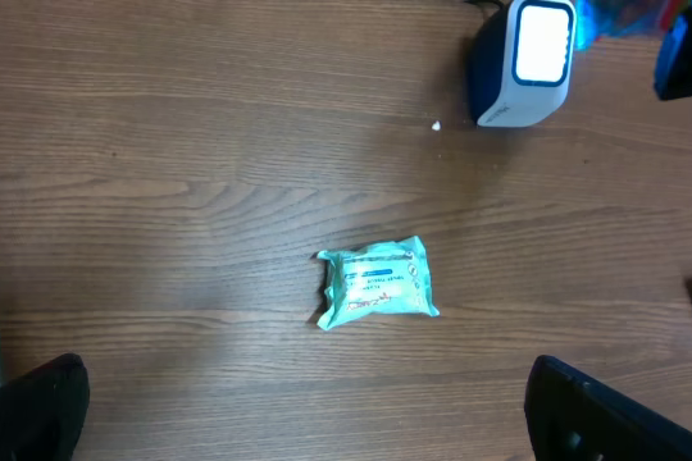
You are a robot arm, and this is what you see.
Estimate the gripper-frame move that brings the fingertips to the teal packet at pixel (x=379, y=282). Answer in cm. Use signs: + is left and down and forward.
(-7.4, 14.3, 26.0)
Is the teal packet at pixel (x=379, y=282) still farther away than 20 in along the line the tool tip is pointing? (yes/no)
no
